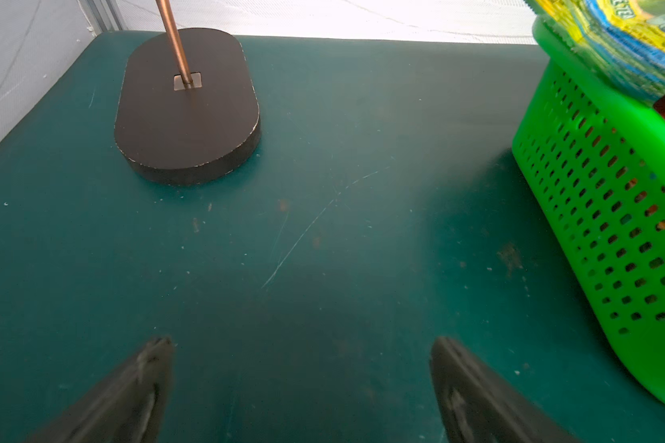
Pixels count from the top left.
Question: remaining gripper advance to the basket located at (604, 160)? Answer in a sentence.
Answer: Ignoring sideways offset, the basket is ahead of the fingertips along the gripper's pointing direction by 7.7 cm.

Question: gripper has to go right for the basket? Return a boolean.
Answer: true

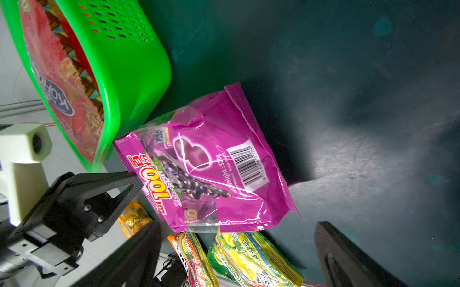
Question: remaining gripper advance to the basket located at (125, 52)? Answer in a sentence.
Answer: Ignoring sideways offset, the basket is ahead of the fingertips along the gripper's pointing direction by 11.5 cm.

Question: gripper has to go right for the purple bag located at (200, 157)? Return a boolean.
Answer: false

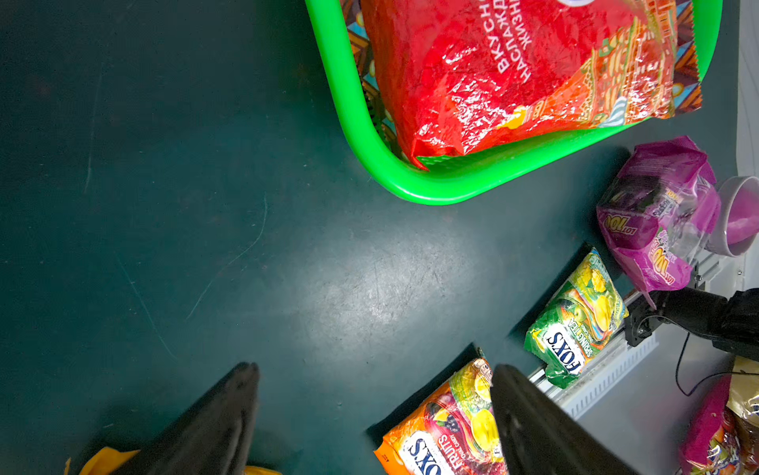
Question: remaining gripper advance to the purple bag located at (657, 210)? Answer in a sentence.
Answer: Ignoring sideways offset, the purple bag located at (657, 210) is ahead of the fingertips along the gripper's pointing direction by 22.8 cm.

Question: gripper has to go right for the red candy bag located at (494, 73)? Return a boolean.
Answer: true

